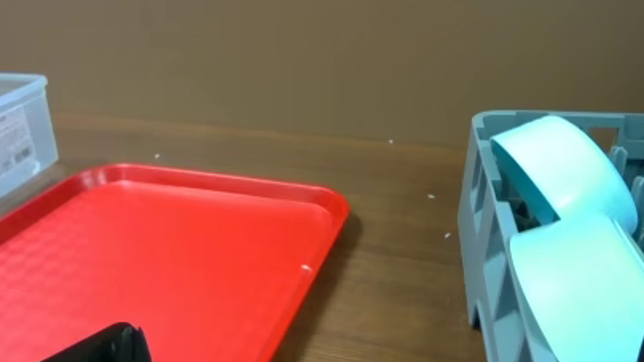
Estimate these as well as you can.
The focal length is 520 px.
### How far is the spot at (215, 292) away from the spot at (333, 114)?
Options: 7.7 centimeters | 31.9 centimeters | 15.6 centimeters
31.9 centimeters

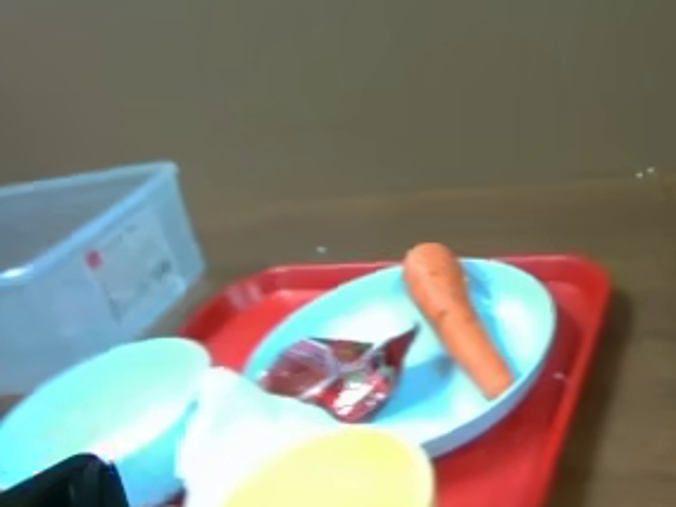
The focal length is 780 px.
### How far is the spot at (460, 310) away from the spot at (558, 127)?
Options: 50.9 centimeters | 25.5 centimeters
25.5 centimeters

